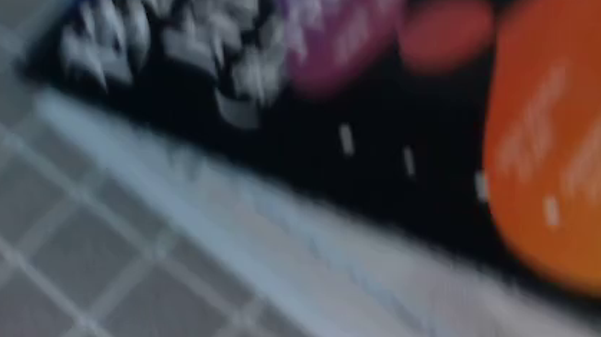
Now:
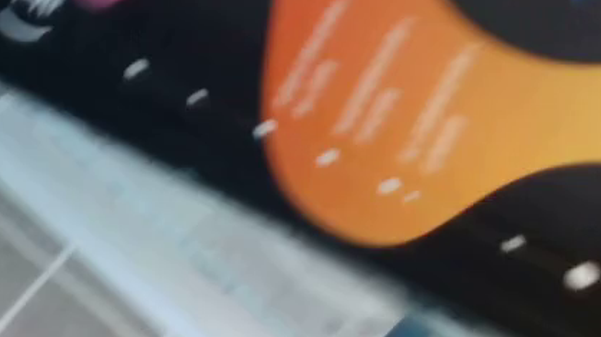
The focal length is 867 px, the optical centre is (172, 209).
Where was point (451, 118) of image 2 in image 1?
out of view
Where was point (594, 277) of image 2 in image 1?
out of view
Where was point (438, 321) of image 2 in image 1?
out of view
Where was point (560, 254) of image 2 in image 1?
out of view
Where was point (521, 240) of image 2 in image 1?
out of view
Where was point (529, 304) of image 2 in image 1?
out of view
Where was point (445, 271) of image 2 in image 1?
out of view
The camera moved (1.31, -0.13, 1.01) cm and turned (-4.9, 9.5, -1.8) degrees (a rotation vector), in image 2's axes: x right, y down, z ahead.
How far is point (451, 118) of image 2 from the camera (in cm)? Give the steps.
In image 1: out of view, so can't triangulate
Depth by eye ≈ 20.4 cm
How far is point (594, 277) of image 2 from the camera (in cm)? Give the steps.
In image 1: out of view, so can't triangulate
Depth by eye ≈ 18.8 cm
